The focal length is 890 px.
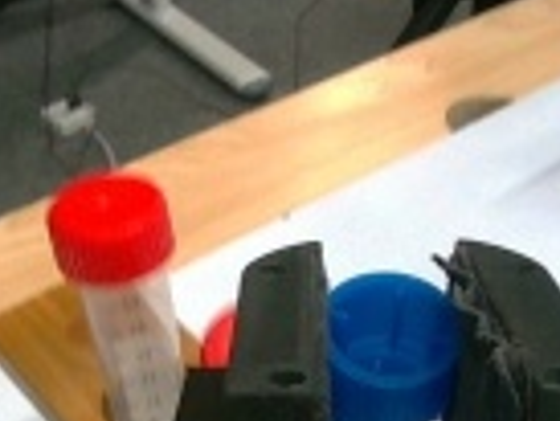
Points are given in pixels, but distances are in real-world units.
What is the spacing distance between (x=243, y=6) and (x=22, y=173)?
2.287 ft

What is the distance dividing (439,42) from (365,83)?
0.224ft

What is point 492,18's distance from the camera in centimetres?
55.8

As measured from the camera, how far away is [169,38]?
1.78 metres

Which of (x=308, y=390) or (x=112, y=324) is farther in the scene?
(x=112, y=324)

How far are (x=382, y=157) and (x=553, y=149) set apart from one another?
8.2 centimetres

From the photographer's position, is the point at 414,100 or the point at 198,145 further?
the point at 414,100

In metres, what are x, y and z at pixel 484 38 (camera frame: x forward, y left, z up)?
(0.536, -0.122, 0.101)

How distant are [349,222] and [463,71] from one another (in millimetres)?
178

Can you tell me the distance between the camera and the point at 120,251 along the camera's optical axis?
150 millimetres

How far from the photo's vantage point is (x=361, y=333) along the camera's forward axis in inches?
3.91

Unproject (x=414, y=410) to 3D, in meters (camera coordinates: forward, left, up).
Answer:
(0.093, -0.014, -0.021)

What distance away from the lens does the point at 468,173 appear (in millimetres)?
391

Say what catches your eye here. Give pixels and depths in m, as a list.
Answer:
- ribbed blue screw cap (390, 361): 0.098 m

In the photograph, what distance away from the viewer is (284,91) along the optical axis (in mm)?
1682

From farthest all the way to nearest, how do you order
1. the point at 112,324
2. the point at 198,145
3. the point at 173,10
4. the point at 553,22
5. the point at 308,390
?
the point at 173,10, the point at 553,22, the point at 198,145, the point at 112,324, the point at 308,390

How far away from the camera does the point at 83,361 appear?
19.0cm

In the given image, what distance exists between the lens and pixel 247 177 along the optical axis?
1.391 ft
